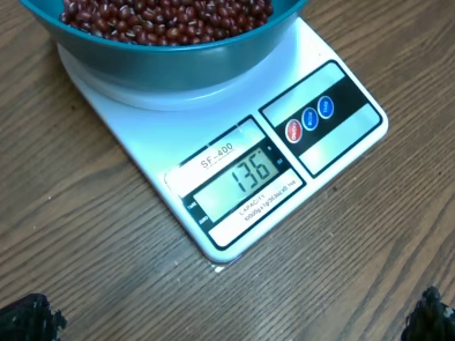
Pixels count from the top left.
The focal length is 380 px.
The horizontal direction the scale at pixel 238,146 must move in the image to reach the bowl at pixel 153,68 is left.
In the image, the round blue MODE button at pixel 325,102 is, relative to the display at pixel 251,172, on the right.
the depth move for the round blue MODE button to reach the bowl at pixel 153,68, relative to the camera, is closer
